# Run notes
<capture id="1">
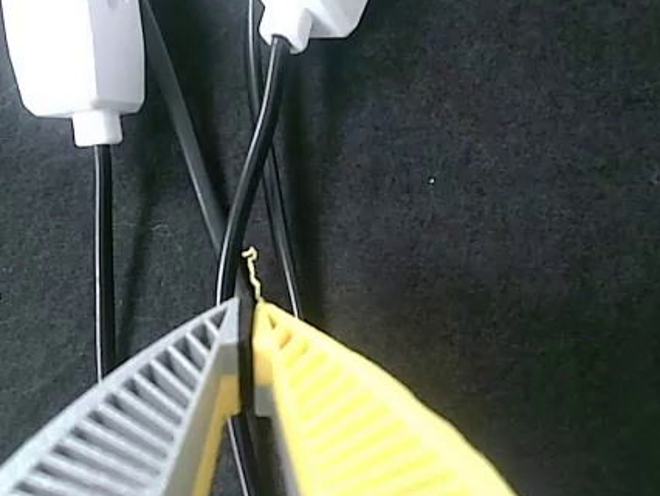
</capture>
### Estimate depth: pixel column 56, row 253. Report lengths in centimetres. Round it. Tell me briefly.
Around 17 cm.

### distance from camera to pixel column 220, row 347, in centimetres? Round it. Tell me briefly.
About 12 cm from the camera.

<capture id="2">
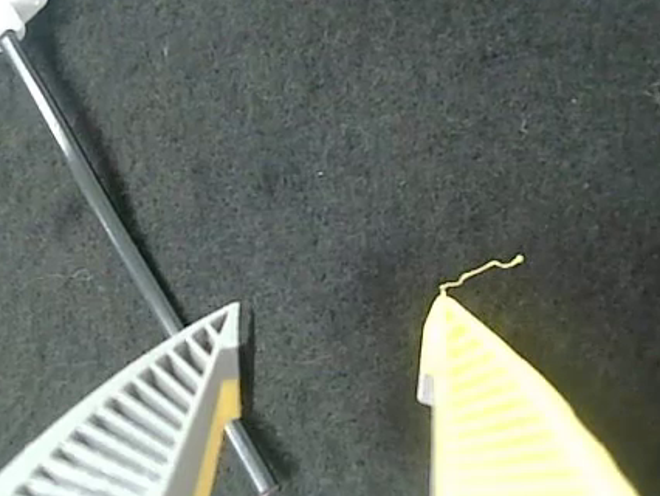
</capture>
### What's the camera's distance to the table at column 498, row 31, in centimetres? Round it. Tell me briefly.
Depth: 15 cm.

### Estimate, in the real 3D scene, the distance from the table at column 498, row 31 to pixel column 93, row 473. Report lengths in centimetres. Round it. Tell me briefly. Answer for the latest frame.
Somewhere around 11 cm.

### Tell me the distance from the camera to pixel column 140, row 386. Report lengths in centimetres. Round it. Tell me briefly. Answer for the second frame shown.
Depth: 11 cm.

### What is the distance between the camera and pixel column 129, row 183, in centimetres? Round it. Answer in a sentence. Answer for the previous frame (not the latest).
It's roughly 17 cm from the lens.

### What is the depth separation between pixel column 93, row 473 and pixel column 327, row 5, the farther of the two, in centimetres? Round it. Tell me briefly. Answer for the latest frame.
7 cm, approximately.

